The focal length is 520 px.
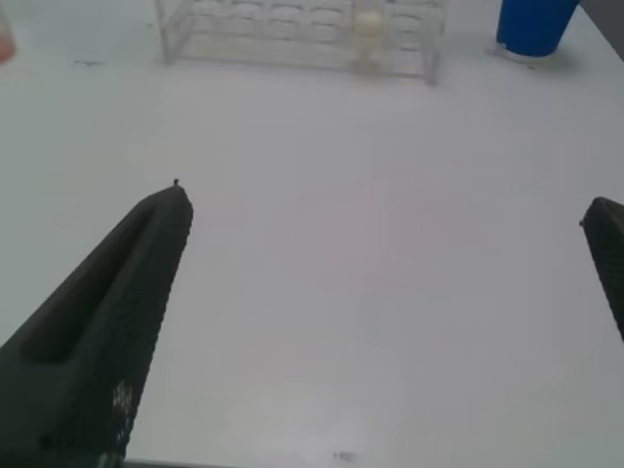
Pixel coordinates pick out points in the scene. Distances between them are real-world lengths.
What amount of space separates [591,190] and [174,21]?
36.0 cm

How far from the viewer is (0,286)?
28.1 centimetres

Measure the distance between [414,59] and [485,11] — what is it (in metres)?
0.176

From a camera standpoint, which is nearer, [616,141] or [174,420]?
[174,420]

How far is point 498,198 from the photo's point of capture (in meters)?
0.338

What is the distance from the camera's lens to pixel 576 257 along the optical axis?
0.988ft

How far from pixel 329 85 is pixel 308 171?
0.389 ft

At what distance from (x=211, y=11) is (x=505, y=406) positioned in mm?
390

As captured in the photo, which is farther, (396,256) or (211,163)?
(211,163)

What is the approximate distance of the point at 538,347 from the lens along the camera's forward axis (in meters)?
0.258

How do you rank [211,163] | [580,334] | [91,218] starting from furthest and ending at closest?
[211,163] > [91,218] > [580,334]

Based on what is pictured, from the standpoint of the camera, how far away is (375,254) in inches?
11.87

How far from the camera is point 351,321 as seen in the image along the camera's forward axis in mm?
268

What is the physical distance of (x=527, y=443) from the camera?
0.730ft

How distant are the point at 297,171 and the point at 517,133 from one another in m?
0.178

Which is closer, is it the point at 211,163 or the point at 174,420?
the point at 174,420

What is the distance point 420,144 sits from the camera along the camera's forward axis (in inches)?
14.94

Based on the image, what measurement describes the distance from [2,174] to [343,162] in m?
0.224

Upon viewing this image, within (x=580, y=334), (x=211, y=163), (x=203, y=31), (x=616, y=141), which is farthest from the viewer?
(x=203, y=31)

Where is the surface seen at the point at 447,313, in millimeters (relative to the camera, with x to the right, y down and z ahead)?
(72, 42, 272)

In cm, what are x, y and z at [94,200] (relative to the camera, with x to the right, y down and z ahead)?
(-13.4, -2.1, 33.0)

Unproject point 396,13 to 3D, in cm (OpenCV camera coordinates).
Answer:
(7.1, -18.5, 42.9)

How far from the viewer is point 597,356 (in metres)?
0.253
